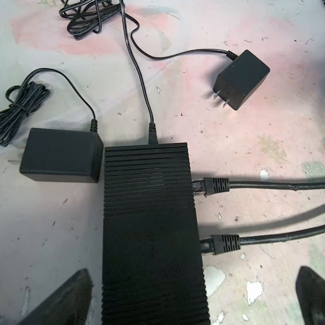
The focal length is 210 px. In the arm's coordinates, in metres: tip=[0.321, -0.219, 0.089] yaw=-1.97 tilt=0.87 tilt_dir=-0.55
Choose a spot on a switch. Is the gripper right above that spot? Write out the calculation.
Switch: at (148, 210)
Where the gripper would land: (176, 267)
Gap right in the image ≈ -0.022 m
Gap up in the image ≈ 0.035 m
Image right, in the arm's axes = (cos(yaw), sin(yaw)) = (cos(-1.97), sin(-1.97)) = (-0.389, -0.921)
Image up, in the arm's axes = (-sin(yaw), cos(yaw)) = (0.921, -0.389)
Move = gap right × image right + gap up × image up = -0.022 × (-0.389, -0.921) + 0.035 × (0.921, -0.389) = (0.041, 0.007) m
New position = tip + move = (0.321, -0.219) + (0.041, 0.007) = (0.362, -0.212) m
Distance to move = √(0.041² + 0.007²) = 0.042 m
Lined up (within 0.02 m)? 0.042 ≥ 0.02, so no
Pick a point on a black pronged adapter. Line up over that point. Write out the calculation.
Black pronged adapter: at (241, 79)
Where the gripper would land: (176, 267)
Gap right in the image ≈ 0.061 m
Gap up in the image ≈ 0.157 m
Image right, in the arm's axes = (cos(yaw), sin(yaw)) = (cos(-1.97), sin(-1.97)) = (-0.389, -0.921)
Image up, in the arm's axes = (-sin(yaw), cos(yaw)) = (0.921, -0.389)
Move = gap right × image right + gap up × image up = 0.061 × (-0.389, -0.921) + 0.157 × (0.921, -0.389) = (0.121, -0.117) m
New position = tip + move = (0.321, -0.219) + (0.121, -0.117) = (0.442, -0.336) m
Distance to move = √(0.121² + (-0.117)²) = 0.168 m
Lined up before the move (within 0.02 m)? 0.168 ≥ 0.02, so no
